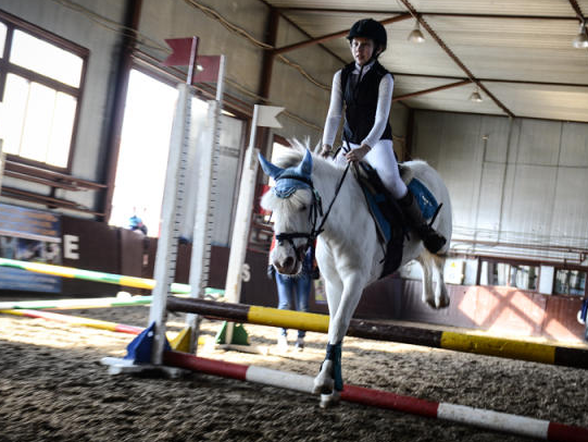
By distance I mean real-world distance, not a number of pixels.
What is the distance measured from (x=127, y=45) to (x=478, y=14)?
7283 mm

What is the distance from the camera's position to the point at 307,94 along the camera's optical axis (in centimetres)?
1723

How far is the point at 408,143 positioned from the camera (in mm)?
22402

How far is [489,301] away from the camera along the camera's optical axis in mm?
18652

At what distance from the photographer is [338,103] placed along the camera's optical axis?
4.27 m

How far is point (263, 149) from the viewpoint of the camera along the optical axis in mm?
15181

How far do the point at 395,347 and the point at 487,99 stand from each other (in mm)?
13729

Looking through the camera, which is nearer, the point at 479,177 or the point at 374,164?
the point at 374,164

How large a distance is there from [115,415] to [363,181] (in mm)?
2018

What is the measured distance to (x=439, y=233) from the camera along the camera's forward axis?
5.33 meters

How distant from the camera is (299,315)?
3834mm

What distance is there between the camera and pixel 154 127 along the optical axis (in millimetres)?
15793

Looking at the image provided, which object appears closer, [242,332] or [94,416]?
[94,416]

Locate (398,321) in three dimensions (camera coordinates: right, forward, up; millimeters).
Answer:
(2879, 18025, -2769)

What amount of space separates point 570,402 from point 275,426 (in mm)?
3004

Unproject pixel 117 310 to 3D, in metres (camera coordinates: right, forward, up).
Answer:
(-2.51, 9.59, -1.28)

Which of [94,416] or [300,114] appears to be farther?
[300,114]

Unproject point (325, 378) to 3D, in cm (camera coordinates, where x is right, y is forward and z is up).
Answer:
(18, 371, -88)

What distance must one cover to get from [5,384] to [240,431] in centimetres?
139

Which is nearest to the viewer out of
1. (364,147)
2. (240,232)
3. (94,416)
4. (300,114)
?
(94,416)

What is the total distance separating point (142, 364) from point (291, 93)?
12907 mm

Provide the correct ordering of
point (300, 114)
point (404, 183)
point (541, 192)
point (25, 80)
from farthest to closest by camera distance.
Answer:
point (541, 192), point (300, 114), point (25, 80), point (404, 183)

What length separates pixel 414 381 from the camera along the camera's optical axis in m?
5.38
